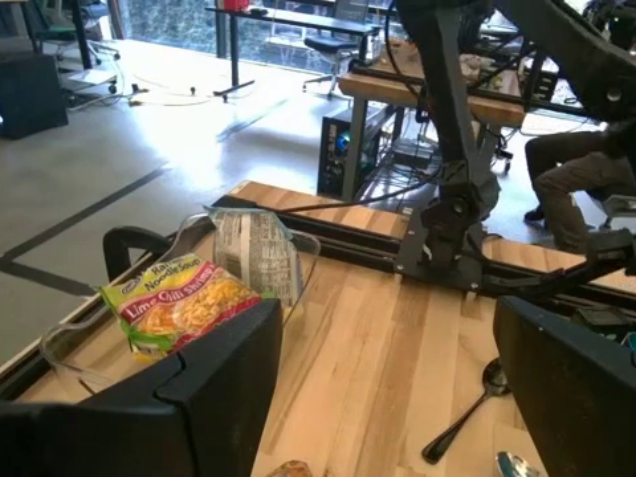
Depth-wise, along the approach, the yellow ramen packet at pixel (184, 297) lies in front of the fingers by 27.5 cm.
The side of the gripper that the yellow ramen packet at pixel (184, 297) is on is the left.
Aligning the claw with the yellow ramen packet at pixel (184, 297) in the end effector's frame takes 17.8 cm left and 13.6 cm down.
